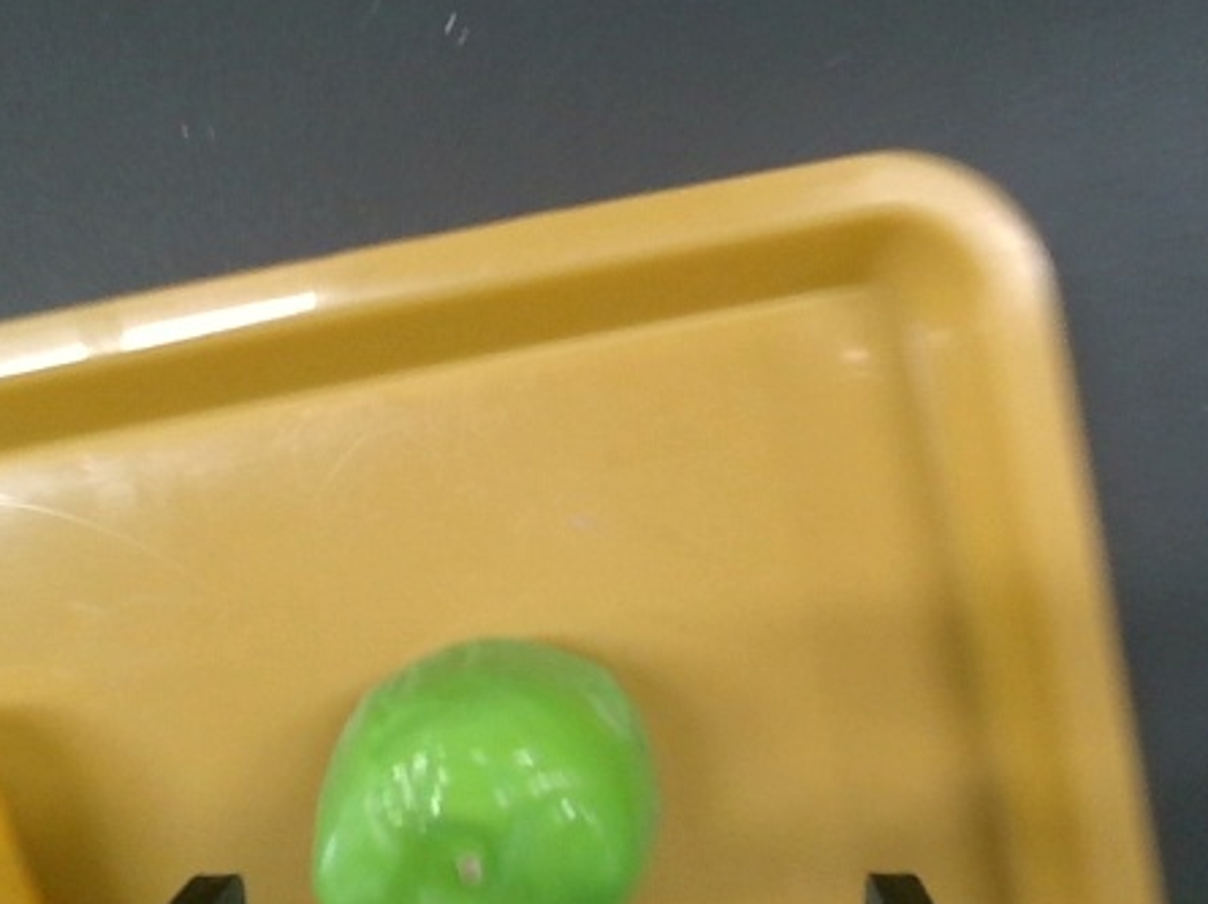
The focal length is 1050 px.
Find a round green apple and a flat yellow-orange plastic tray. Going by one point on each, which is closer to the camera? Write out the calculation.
Round green apple: pixel (487, 821), depth ≈ 19.8 cm
Flat yellow-orange plastic tray: pixel (1008, 566), depth ≈ 25.0 cm
Comparison: 19.8 < 25.0
Closer to the camera: round green apple
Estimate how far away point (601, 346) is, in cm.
26.5
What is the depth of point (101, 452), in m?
0.263
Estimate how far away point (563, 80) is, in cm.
26.4
